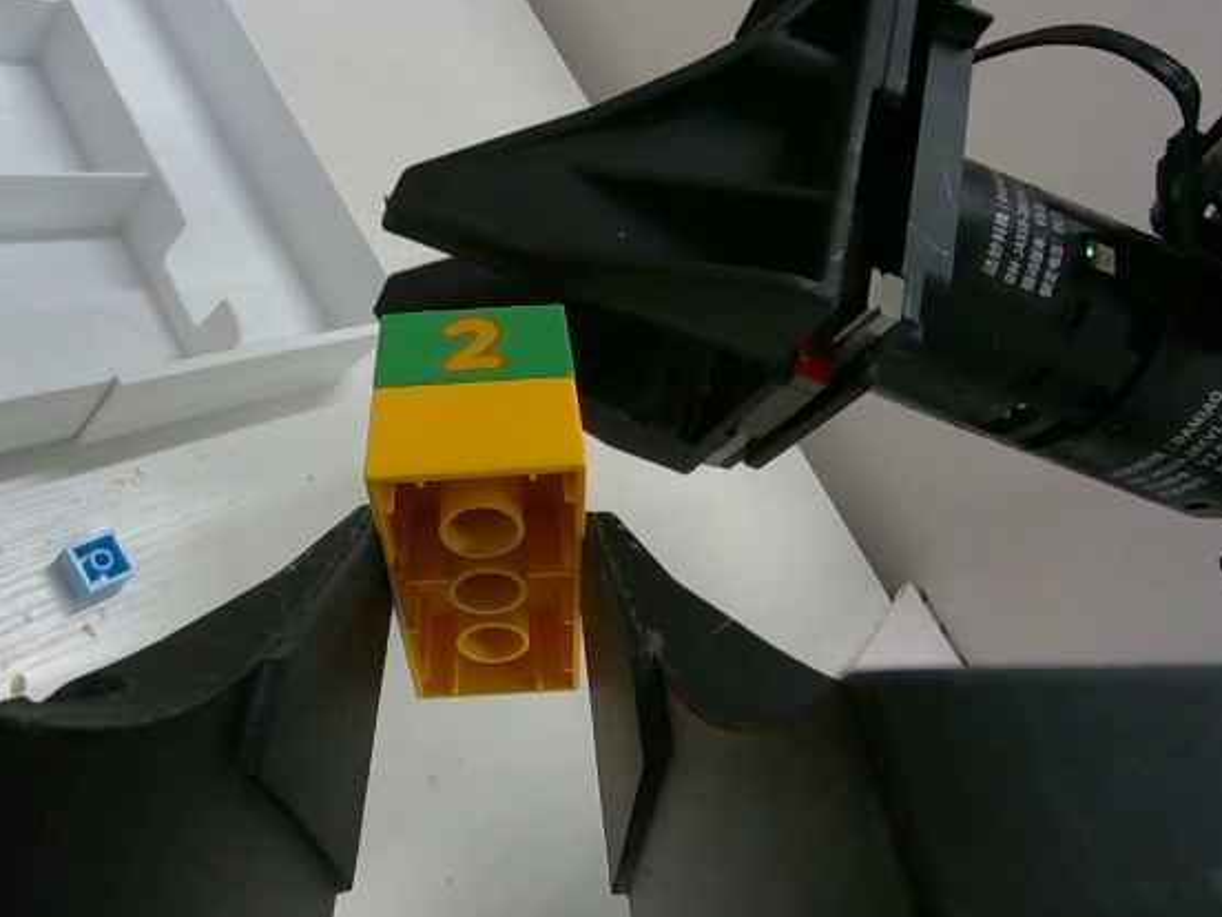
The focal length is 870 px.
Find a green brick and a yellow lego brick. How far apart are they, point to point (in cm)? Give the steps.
Green brick: pixel (501, 342), depth ≈ 13.4 cm
Yellow lego brick: pixel (477, 466), depth ≈ 11.9 cm
Difference in the image plane ≈ 1.9 cm
Depth difference = 13.4 - 11.9 = 1.5 cm
Straight-line distance = √(difference in the image plane² + depth difference²) = √(1.9² + 1.5²) = 2.4 cm
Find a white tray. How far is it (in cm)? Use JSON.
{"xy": [89, 233], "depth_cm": 31.8}
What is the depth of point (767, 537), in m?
0.58
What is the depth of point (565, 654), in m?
0.15
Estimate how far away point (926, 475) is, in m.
0.67
